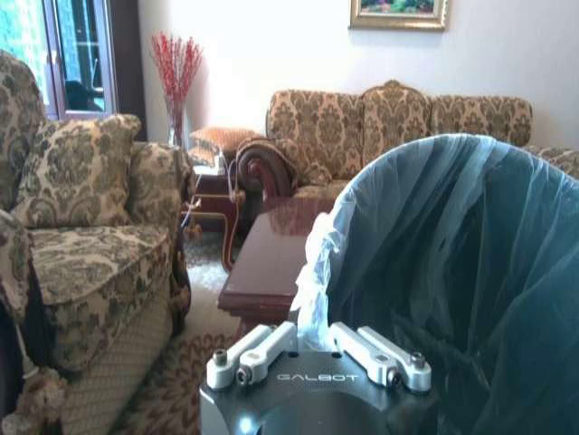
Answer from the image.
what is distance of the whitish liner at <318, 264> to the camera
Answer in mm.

From the lens, the whitish liner at <318, 264> is about 169 mm away.

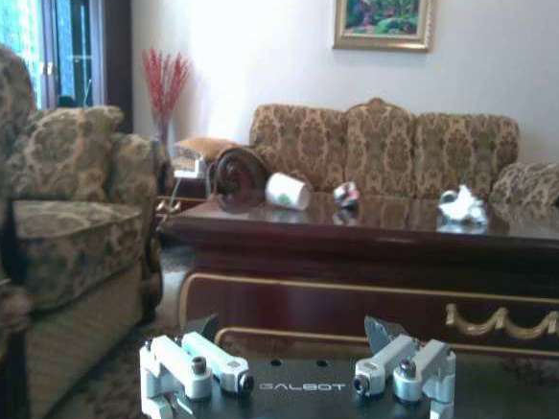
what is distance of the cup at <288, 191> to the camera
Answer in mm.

From the lens, the cup at <288, 191> is about 833 mm away.

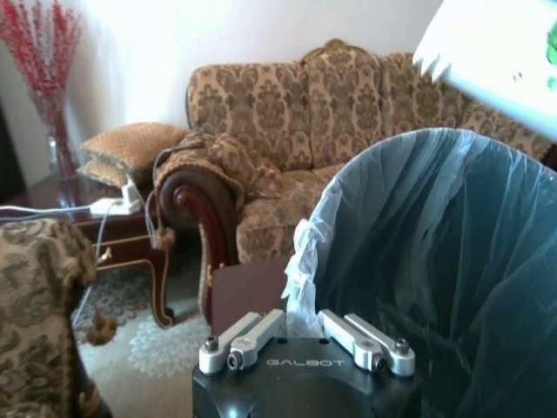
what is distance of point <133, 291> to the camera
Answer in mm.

From the lens, point <133, 291> is about 1666 mm away.

